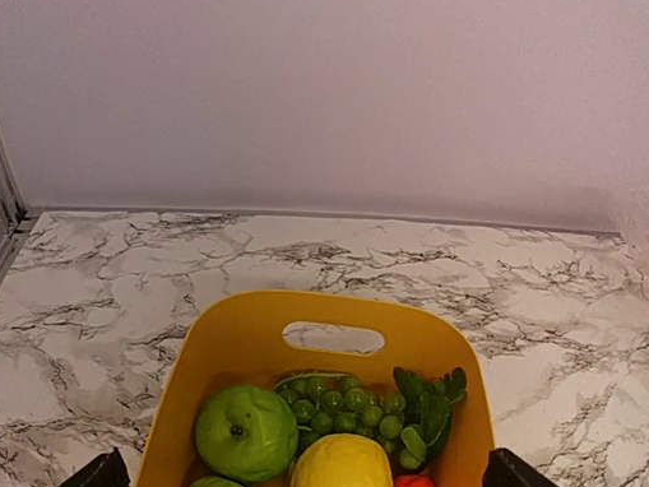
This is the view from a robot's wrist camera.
sensor-to-point (209, 443) distance = 0.273 metres
depth reading for point (499, 306) = 0.488 metres
point (28, 159) vs point (191, 33) nearer camera = point (191, 33)
depth reading for point (630, 91) = 0.487 metres
point (73, 232) distance to camera = 0.505 metres
point (418, 301) camera depth = 0.481 metres
